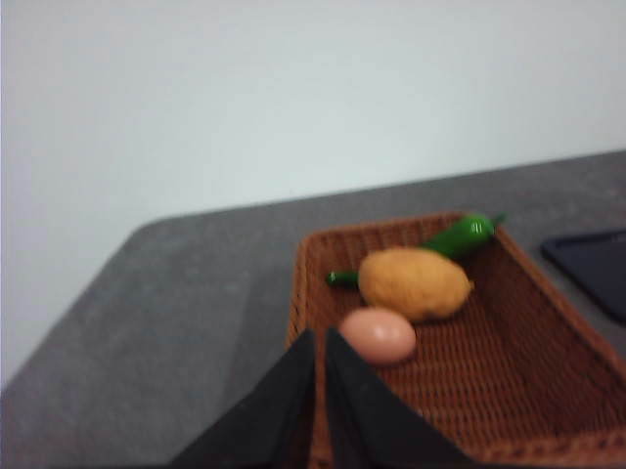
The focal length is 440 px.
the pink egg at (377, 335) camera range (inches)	13.0
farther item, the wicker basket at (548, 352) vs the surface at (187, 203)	surface at (187, 203)
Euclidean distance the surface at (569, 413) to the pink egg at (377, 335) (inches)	5.1
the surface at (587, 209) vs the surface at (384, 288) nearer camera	surface at (384, 288)
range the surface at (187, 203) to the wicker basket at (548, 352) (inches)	23.6
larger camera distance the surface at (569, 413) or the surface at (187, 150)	surface at (187, 150)
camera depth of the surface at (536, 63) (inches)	27.5
